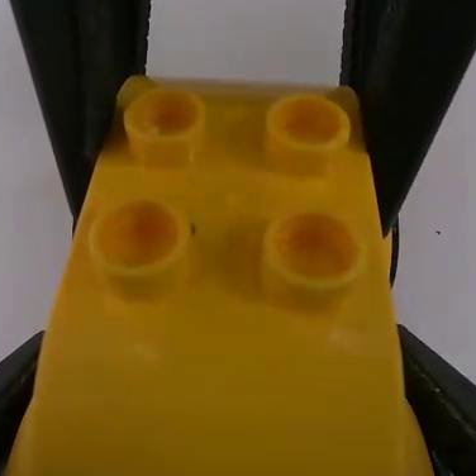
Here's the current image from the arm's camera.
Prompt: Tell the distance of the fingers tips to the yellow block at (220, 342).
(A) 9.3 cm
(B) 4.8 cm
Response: B

